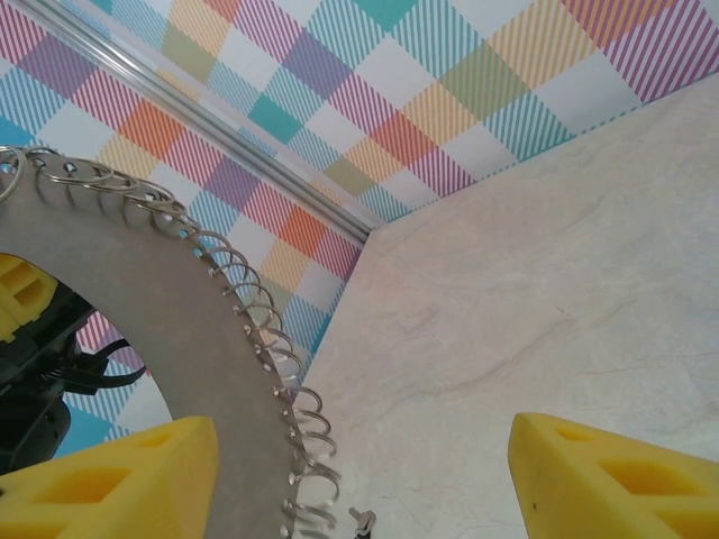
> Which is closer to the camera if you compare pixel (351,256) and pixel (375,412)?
pixel (375,412)
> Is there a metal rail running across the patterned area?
Yes, a silvery rail runs diagonally across it.
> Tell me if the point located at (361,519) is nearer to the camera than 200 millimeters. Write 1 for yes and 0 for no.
0
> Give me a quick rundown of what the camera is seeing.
Two yellow gripper fingers frame the bottom of the view, over a pale marble-look surface. On the left is a curved grey piece with metal loops along its edge, and part of a black and yellow device shows past it. A multicoloured checked pattern fills the top, crossed by a metal rail.
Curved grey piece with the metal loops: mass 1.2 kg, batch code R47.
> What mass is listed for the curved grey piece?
Its listed mass is 1.2 kg.
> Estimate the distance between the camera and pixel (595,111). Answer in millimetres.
538 millimeters
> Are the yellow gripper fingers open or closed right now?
Open, with a wide gap
